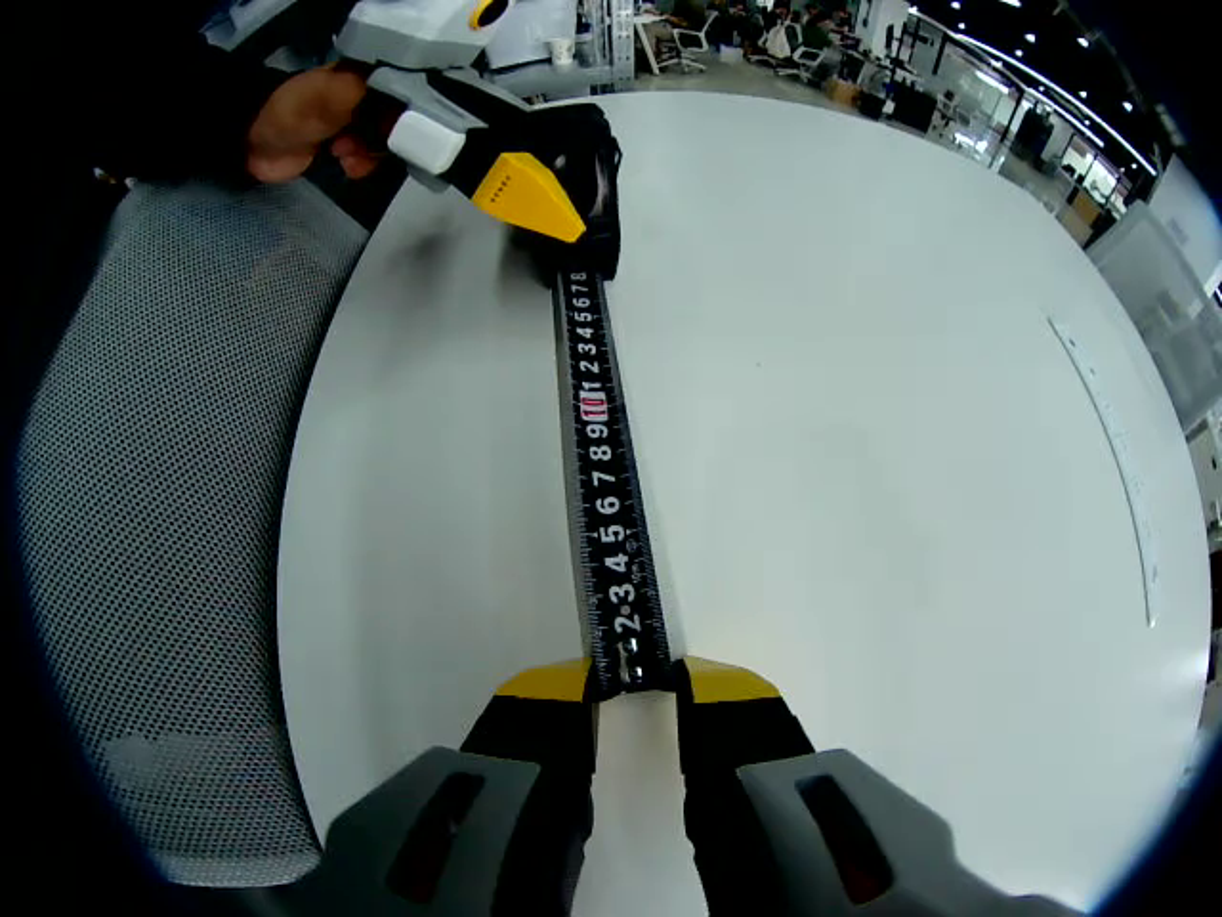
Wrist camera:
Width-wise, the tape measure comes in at 2.2 centimetres.
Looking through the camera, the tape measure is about 12.0 centimetres away.
